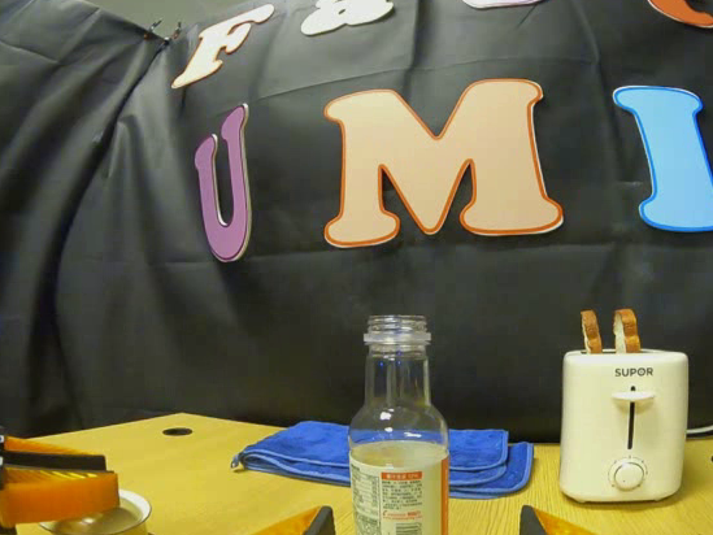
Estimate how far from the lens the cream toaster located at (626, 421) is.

27.5 cm.

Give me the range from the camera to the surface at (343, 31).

84.4 cm.

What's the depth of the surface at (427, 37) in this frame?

72.2 cm.

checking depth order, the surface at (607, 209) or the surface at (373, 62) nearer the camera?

The surface at (607, 209).

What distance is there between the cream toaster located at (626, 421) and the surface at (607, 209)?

36.7 cm.

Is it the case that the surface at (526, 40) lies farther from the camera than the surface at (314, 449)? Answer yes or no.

Yes.

